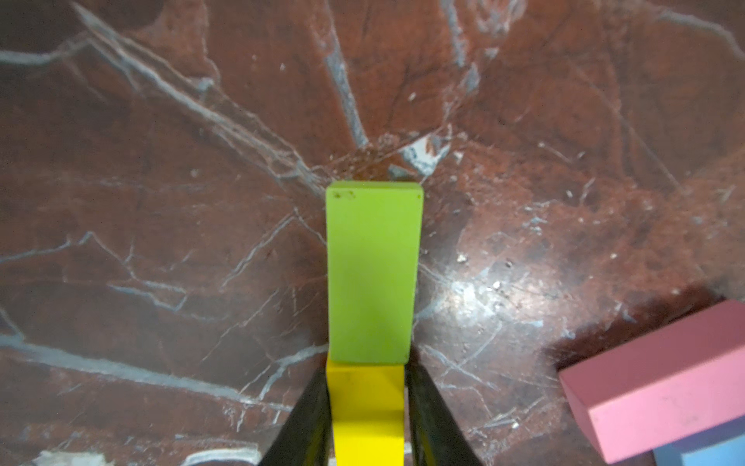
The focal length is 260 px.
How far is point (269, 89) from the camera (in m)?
0.069
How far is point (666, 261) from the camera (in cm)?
8.4
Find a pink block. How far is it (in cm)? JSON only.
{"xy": [660, 389], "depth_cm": 8.1}
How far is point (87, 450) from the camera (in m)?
0.108
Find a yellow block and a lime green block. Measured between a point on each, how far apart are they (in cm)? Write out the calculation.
Yellow block: pixel (366, 389), depth ≈ 8.2 cm
Lime green block: pixel (373, 211), depth ≈ 6.5 cm
Difference in the image plane ≈ 5.1 cm
Depth difference = 8.2 - 6.5 = 1.7 cm
Total distance = √(difference in the image plane² + depth difference²) = √(5.1² + 1.7²) = 5.4 cm
